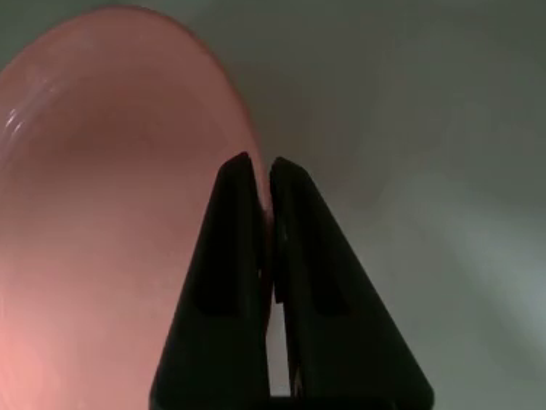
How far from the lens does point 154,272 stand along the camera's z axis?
146mm

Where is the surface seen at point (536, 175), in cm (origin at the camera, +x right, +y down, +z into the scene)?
(8.7, -1.0, 16.4)

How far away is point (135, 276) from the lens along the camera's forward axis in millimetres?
149

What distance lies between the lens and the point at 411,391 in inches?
2.76

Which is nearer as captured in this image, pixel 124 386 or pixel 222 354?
pixel 222 354

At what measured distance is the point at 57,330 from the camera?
159mm

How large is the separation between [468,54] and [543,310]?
0.332ft

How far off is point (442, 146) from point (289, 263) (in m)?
0.11

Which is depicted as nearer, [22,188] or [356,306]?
[356,306]

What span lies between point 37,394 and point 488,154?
177mm

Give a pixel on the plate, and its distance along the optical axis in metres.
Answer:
(80, 214), 0.160 metres

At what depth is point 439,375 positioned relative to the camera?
0.15 metres

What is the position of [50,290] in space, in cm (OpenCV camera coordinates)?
(-8.0, 3.0, 16.3)

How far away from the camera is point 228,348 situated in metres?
0.07

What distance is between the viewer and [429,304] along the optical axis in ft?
0.51

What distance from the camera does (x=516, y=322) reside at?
0.484ft

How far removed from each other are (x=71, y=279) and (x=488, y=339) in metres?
0.14
